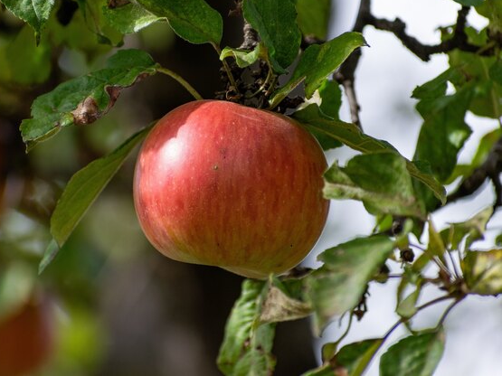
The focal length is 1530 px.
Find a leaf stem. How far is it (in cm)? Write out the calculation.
Position in the image: (226, 69)
Edges: (214, 43), (239, 94)
Size in the image = √((239 − 214)² + (94 − 43)²) = 57 px
Actual size ≈ 2.3 cm
Depth = focal length × actual size / size in the image = 1530 × 2.3 / 57 = 61.7 cm
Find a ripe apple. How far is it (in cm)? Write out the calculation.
Position in the image: (230, 189)
Edges: (137, 160), (326, 216)
Size in the image = √((326 − 137)² + (216 − 160)²) = 197 px
Actual size ≈ 7.5 cm
Depth = focal length × actual size / size in the image = 1530 × 7.5 / 197 = 58.2 cm
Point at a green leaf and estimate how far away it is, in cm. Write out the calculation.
Position in the image: (361, 142)
Edges: (298, 111), (444, 189)
Size in the image = √((444 − 298)² + (189 − 111)²) = 166 px
Actual size ≈ 6.5 cm
Depth = focal length × actual size / size in the image = 1530 × 6.5 / 166 = 59.9 cm
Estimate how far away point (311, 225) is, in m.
0.593
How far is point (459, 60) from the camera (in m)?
0.684
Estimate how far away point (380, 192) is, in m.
0.554
